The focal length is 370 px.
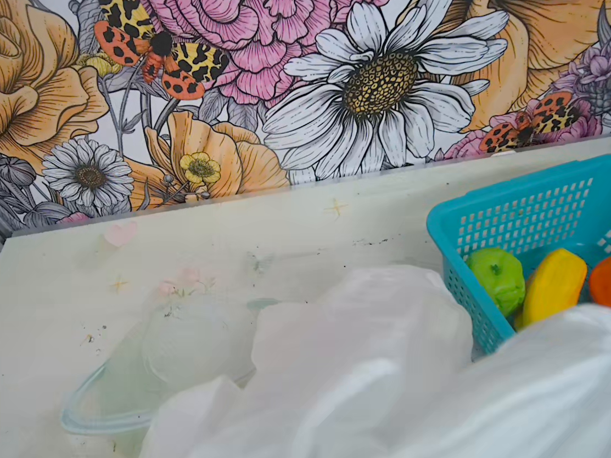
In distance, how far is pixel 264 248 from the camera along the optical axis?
0.526m

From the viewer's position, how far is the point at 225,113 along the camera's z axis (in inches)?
20.69

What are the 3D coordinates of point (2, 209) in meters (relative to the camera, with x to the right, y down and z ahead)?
(-0.492, -0.028, 0.576)

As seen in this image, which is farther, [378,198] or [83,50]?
[378,198]

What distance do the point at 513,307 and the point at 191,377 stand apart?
0.358 meters

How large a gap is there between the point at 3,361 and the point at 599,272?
2.298 ft

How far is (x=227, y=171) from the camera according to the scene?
59.4 cm

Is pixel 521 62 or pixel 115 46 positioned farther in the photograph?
pixel 521 62

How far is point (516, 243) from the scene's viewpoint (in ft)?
1.523

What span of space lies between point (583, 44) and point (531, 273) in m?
0.314

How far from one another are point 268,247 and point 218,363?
0.169 meters

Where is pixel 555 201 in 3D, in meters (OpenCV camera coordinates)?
(0.286, -0.029, 0.445)

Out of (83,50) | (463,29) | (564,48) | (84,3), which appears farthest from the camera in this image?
(564,48)

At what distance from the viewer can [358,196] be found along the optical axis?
0.580 metres

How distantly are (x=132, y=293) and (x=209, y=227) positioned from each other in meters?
0.141

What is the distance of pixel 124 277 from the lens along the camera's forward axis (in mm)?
507

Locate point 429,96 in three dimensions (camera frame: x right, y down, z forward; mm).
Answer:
(177, -178, 559)

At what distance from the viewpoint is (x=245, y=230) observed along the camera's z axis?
55.1 cm

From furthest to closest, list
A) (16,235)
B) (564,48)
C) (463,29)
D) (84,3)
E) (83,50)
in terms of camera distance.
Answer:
(16,235)
(564,48)
(463,29)
(83,50)
(84,3)

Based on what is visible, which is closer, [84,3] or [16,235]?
[84,3]

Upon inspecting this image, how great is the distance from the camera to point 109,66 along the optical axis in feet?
1.509

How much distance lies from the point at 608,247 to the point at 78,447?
2.107 feet

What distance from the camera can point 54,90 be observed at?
0.467m
